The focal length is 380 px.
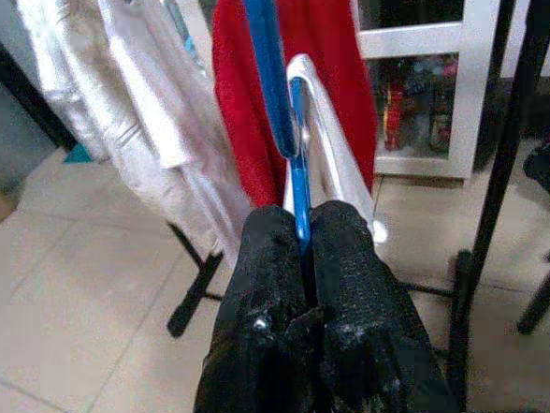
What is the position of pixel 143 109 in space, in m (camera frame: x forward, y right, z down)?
(0.414, -0.145, -0.108)

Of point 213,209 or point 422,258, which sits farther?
point 422,258

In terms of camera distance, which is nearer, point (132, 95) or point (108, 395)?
point (132, 95)

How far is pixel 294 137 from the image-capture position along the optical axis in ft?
0.275

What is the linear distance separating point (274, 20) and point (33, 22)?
0.496 m

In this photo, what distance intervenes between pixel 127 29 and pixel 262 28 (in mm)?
385

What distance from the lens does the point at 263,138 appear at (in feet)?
1.014

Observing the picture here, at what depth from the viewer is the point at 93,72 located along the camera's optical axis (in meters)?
0.427

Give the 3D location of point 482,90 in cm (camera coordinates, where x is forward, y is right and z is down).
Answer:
(81.3, 46.1, -25.8)

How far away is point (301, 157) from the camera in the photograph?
97mm

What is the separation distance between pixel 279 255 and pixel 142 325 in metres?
1.014

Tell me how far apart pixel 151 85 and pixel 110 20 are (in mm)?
72

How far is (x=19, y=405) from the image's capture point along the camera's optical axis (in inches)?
35.92

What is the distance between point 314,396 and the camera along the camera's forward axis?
6.1 centimetres

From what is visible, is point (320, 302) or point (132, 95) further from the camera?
point (132, 95)

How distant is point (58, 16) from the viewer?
0.414 metres

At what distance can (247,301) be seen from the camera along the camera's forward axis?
0.063 metres
